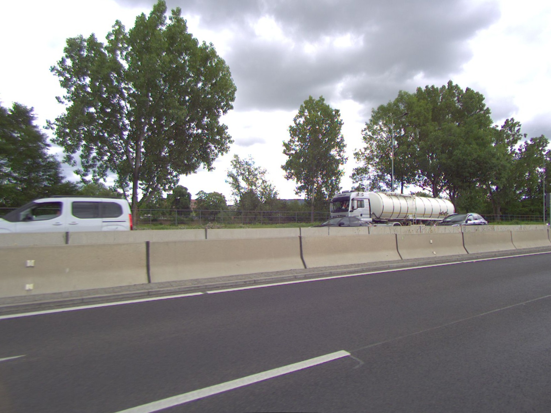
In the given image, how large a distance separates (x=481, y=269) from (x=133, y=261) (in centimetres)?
822

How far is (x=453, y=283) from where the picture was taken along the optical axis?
6859 mm

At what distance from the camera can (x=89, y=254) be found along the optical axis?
5919mm

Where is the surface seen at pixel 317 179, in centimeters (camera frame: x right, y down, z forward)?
(564, -343, 4541)

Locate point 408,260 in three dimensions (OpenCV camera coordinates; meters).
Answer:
(3.69, 1.45, 9.33)

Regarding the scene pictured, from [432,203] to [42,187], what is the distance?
32313 mm

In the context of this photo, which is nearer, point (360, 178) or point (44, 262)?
point (44, 262)

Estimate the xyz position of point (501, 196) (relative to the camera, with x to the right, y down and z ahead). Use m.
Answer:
(41.08, -1.82, 60.67)

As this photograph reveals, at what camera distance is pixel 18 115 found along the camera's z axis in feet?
84.5

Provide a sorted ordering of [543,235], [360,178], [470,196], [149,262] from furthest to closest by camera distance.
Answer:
[470,196], [360,178], [543,235], [149,262]

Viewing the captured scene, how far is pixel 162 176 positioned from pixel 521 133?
204 ft

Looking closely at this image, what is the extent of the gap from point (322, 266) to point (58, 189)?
2757 centimetres

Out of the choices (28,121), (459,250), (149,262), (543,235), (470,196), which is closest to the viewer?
(149,262)

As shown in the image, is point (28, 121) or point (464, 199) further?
point (464, 199)

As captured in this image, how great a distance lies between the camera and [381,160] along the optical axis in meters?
43.5

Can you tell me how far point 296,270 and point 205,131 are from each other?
79.7ft

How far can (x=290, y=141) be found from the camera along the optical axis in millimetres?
38956

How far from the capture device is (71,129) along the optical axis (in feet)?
91.2

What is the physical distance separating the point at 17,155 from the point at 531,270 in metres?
30.7

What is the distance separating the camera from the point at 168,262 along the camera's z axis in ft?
21.6

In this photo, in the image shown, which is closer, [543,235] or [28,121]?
[543,235]

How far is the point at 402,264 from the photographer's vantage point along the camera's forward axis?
29.7ft

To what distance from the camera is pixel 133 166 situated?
2940 centimetres
